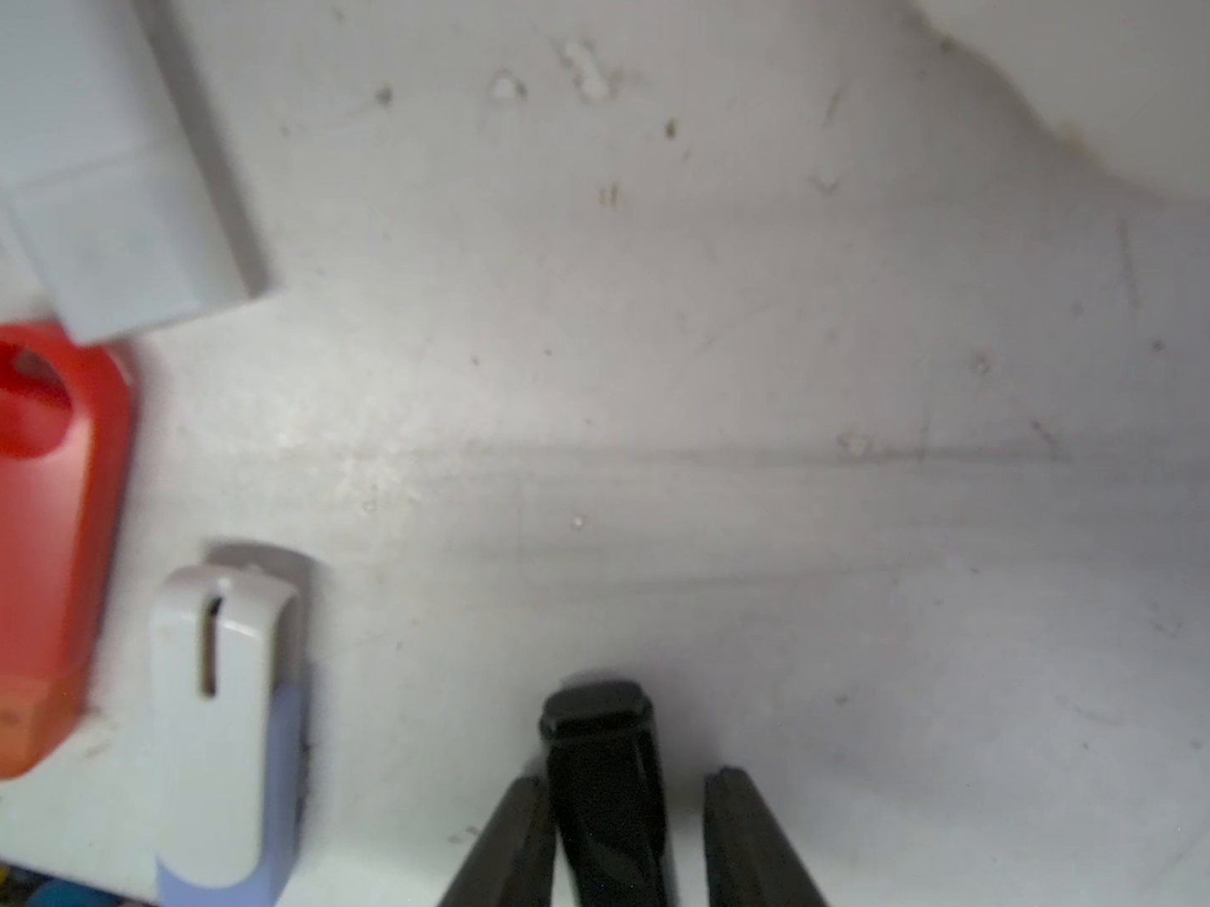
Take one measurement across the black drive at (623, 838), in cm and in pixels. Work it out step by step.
Real span ~ 1.6 cm
Edges: (563, 847), (668, 832)
Span in the image = sqrt((668 - 563)**2 + (847 - 832)**2) = 106 px
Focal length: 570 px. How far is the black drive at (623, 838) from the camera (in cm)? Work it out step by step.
Depth = focal length * real span / span in the image = 570 * 1.6 / 106 = 8.6 cm
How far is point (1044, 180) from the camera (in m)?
0.073
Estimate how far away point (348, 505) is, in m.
0.081
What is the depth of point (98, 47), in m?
0.063
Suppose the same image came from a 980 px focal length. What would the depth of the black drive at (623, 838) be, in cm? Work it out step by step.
Depth = focal length * real span / span in the image = 980 * 1.6 / 106 = 14.8 cm
